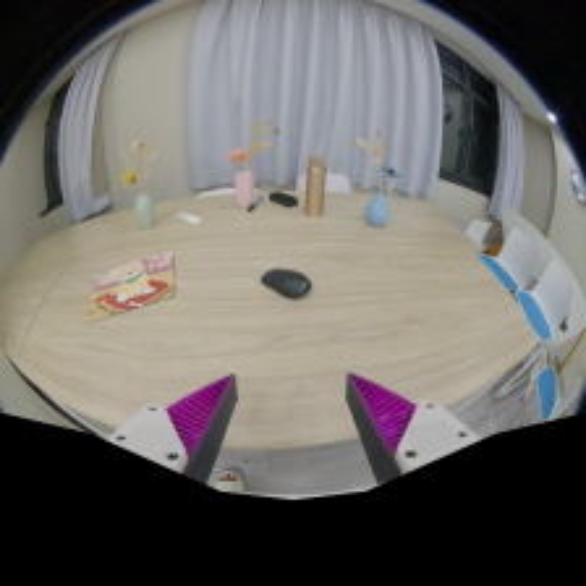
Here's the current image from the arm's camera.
i need the depth for the point at (370, 446)
(in cm)
9.0
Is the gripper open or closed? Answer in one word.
Open
Need the farther of the brown cylinder at (315, 189) and the point at (328, 207) from the camera.
point at (328, 207)
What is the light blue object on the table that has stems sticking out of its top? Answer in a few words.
A flower vase
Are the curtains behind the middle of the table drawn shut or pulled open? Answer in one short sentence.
The curtains are drawn shut.
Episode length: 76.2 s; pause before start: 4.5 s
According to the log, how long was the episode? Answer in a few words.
76.2 s
Please tell me the depth of the light wooden oval table at (393, 302) as seen from the camera. (in cm)
46.8
Where along the depth axis is the point at (215, 414), counting from the camera? (in cm)
10.1
